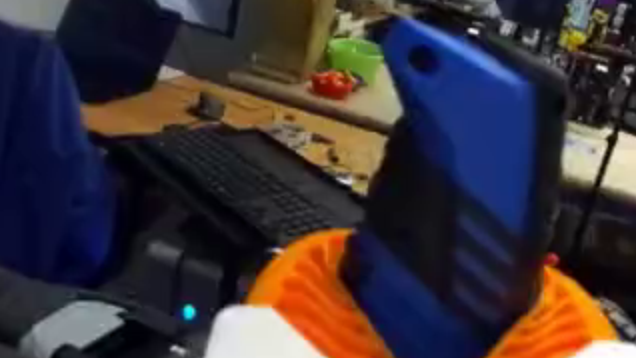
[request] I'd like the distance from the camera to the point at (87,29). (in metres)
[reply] 1.858 m.
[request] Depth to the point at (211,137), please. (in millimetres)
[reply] 1254 mm.
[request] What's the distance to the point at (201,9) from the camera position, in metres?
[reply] 1.886 m.
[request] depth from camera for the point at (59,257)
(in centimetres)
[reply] 144.6 cm.
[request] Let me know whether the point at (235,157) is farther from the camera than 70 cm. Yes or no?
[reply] Yes.
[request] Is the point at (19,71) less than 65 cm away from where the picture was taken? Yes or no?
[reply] No.
